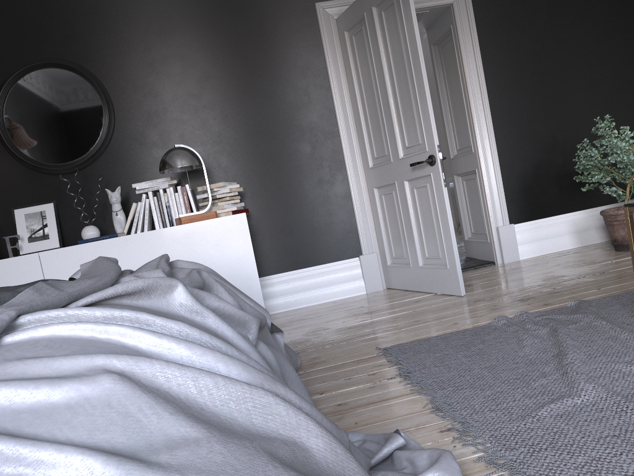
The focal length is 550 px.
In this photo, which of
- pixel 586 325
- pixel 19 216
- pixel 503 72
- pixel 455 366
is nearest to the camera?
pixel 455 366

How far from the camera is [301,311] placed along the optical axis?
15.0 feet

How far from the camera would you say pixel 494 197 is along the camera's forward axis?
196 inches

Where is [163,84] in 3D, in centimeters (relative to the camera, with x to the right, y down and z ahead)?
(-128, -136, 455)

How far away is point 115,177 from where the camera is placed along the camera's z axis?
4528 mm

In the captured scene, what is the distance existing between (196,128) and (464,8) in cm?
259

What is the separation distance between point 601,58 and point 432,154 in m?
2.44

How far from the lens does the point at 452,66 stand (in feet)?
17.1

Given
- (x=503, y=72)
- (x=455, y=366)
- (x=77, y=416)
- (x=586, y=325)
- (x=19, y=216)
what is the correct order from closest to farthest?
(x=77, y=416) → (x=455, y=366) → (x=586, y=325) → (x=19, y=216) → (x=503, y=72)

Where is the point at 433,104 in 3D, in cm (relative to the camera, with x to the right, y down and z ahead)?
(218, -269, 1024)

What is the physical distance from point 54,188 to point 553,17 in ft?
15.2

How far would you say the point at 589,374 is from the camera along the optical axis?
6.68 ft

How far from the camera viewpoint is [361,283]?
481 cm

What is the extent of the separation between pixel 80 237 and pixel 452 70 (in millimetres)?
3685

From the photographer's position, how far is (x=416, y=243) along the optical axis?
14.1ft

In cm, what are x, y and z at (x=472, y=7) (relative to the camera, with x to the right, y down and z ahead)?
(137, -213, 486)

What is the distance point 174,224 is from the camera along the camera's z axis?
169 inches

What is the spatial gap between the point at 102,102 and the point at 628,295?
4009 millimetres

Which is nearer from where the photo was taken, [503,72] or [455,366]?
[455,366]

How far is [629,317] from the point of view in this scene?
2.64 meters

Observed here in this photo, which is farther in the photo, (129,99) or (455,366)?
(129,99)

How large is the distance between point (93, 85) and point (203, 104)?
873mm
